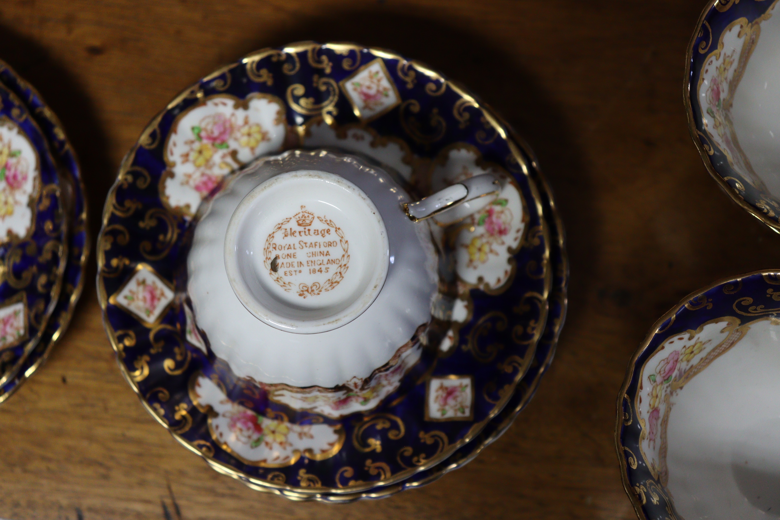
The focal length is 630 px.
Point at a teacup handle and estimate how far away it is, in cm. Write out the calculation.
Location: (456, 199)
Opposite edges: (409, 217), (501, 184)
Size in pixels = √((501 − 409)² + (217 − 184)²) = 98 px
Actual size ≈ 2.7 cm
Depth = focal length × actual size / size in pixels = 630 × 2.7 / 98 = 17.4 cm
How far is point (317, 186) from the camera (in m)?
0.173
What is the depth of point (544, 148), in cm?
22.3
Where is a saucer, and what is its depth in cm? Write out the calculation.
Location: (406, 148)
Opposite edges: (266, 485), (388, 54)
Size in pixels = √((388 − 266)² + (485 − 54)²) = 448 px
Actual size ≈ 14.4 cm
Depth = focal length × actual size / size in pixels = 630 × 14.4 / 448 = 20.2 cm
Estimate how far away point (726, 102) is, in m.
0.182
